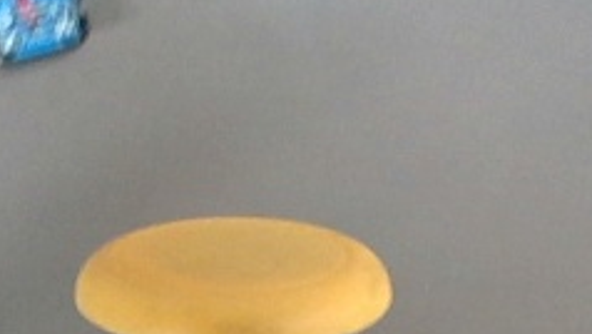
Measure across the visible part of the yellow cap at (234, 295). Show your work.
True size ≈ 3.9 cm
Edges: (75, 295), (389, 295)
Size in pixels = 389 − 75 = 314 px
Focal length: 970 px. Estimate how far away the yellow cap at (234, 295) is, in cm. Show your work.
Distance from the camera = focal length × true size ÷ size in pixels = 970 × 3.9 ÷ 314 = 12.0 cm
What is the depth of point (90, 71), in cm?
39.2
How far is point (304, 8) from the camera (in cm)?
38.8
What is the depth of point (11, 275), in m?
0.422
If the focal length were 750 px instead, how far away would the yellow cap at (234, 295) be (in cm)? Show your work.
Distance from the camera = focal length × true size ÷ size in pixels = 750 × 3.9 ÷ 314 = 9.3 cm
